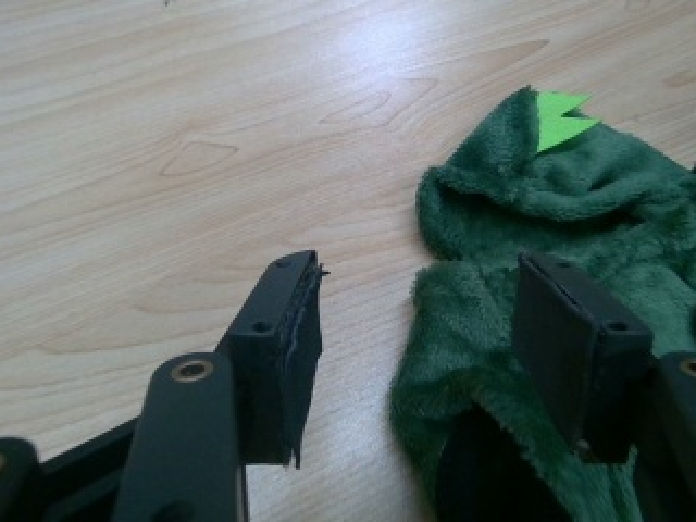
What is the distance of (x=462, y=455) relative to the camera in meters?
0.117

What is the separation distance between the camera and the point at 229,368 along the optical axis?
0.227 ft

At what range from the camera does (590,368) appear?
0.237 feet

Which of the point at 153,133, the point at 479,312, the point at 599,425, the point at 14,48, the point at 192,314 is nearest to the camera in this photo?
the point at 599,425

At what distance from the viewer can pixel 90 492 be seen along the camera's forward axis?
0.063 meters

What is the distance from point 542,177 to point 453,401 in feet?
0.295

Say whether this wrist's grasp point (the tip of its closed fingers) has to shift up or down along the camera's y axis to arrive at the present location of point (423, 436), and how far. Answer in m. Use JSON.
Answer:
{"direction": "down", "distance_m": 0.046}

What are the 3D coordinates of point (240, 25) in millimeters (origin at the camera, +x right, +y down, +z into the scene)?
(-53, -116, 234)

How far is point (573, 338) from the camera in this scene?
7.7 centimetres

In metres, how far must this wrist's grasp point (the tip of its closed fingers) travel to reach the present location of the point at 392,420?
0.055

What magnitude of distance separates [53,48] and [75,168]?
0.245 feet

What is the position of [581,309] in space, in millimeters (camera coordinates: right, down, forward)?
(38, 8, 76)

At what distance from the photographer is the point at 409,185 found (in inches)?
7.44

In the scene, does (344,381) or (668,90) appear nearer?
(344,381)

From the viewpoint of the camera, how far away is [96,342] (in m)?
0.152

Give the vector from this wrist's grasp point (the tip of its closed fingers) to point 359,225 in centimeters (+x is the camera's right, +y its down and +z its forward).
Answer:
(-1.0, -1.6, 6.8)

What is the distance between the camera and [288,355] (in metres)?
0.077

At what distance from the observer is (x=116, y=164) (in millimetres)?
188

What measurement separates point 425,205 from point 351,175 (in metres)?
0.037

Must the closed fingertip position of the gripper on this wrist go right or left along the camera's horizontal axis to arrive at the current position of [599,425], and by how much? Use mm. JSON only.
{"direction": "right", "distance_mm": 25}

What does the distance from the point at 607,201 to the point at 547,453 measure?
108 millimetres

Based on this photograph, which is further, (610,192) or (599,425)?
(610,192)

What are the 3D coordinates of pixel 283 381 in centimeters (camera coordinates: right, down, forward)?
(-1.0, 1.9, 7.5)

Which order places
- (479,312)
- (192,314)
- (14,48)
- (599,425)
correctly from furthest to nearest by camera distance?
(14,48)
(192,314)
(479,312)
(599,425)

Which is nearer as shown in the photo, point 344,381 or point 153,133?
point 344,381

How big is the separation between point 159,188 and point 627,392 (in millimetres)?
168
